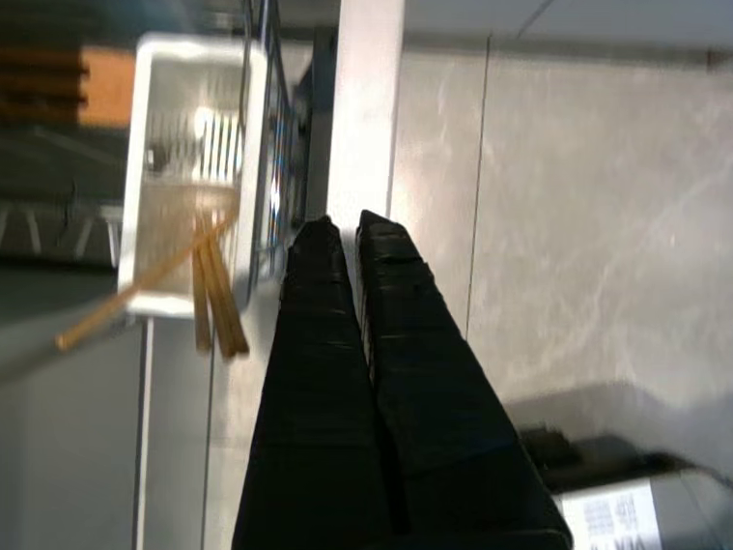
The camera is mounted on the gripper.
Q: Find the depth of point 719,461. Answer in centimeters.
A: 100.3 centimeters or so.
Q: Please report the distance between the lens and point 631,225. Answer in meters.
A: It's 0.961 meters away.
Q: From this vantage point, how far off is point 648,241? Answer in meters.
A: It's 0.965 meters away.
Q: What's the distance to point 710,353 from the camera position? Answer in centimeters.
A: It's 98.7 centimeters away.
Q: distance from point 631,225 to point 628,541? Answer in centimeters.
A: ~44.1 centimeters
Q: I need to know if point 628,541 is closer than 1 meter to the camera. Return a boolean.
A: True
